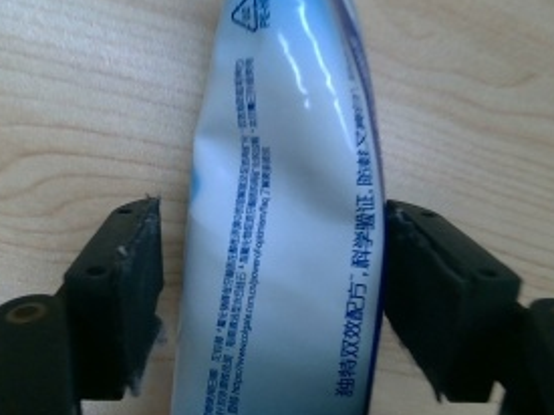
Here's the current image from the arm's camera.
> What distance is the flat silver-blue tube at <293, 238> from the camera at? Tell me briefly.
The estimated depth of the flat silver-blue tube at <293, 238> from the camera is 0.088 m.
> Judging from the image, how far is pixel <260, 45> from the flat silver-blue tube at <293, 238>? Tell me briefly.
Going straight from pixel <260, 45> to the flat silver-blue tube at <293, 238> covers 0.038 m.
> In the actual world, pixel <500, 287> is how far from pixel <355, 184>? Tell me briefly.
From pixel <500, 287> to pixel <355, 184> it is 0.030 m.
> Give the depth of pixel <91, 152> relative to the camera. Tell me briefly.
The distance from the camera to pixel <91, 152> is 0.110 m.
